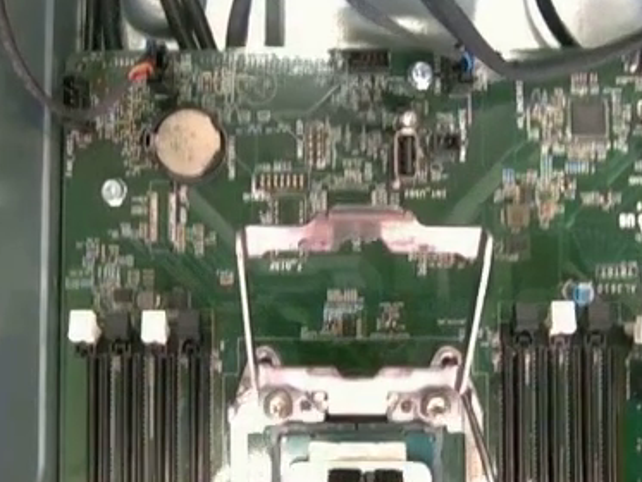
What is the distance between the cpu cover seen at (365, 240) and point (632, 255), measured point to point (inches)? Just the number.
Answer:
3
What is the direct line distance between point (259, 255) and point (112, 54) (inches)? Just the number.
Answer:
3
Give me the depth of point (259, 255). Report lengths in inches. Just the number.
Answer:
8
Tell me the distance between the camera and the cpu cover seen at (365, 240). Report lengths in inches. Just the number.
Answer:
8
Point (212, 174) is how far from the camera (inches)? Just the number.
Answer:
8
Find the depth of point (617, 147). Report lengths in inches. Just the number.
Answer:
8
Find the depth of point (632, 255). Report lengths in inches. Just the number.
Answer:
8
